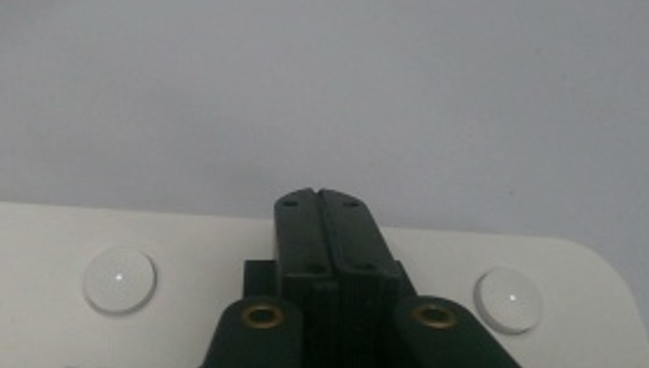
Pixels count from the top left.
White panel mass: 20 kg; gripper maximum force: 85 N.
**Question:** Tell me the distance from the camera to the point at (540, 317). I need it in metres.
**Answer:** 0.117m

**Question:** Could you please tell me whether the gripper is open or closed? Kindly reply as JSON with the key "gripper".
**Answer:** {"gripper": "closed"}

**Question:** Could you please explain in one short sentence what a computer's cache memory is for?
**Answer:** Cache memory keeps frequently used data close to the processor so it can be accessed faster.

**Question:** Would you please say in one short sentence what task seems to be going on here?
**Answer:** No clear task can be made out, as the gripper is just positioned over a white panel with nothing visibly held.

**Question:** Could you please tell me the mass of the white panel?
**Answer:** 20 kg

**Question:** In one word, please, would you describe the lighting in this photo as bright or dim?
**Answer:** Dim

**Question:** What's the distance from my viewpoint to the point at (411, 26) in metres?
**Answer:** 0.201m

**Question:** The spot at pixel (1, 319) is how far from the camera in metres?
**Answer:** 0.094m

